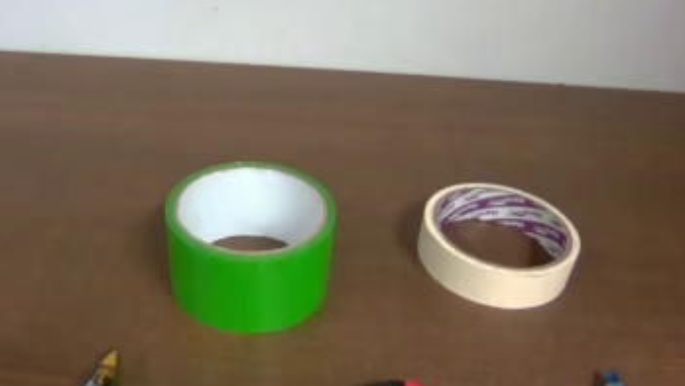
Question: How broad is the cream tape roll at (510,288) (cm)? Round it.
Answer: 8 centimetres

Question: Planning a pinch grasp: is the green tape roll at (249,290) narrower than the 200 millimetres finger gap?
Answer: yes

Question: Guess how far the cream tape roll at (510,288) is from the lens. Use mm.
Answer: 348 millimetres

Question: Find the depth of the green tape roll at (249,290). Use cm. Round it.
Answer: 31 centimetres

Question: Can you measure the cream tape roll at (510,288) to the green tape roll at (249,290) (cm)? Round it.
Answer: 15 centimetres

